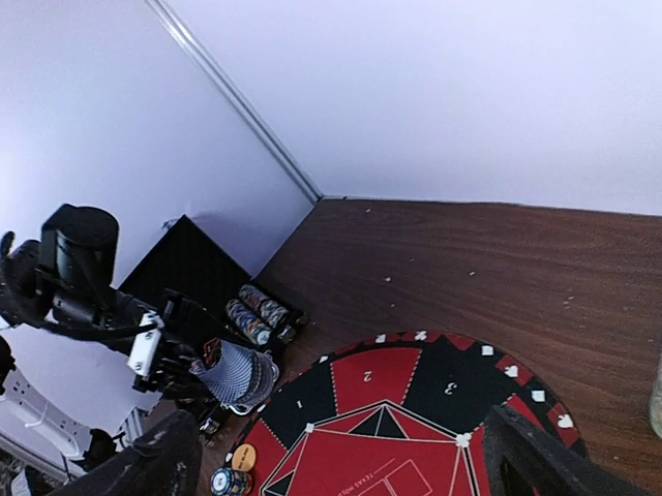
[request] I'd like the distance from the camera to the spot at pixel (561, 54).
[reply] Roughly 28.0cm
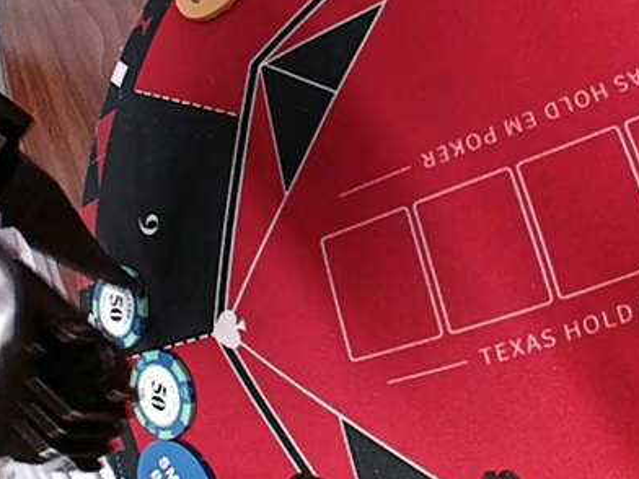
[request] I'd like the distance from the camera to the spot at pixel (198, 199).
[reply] Roughly 23.5cm
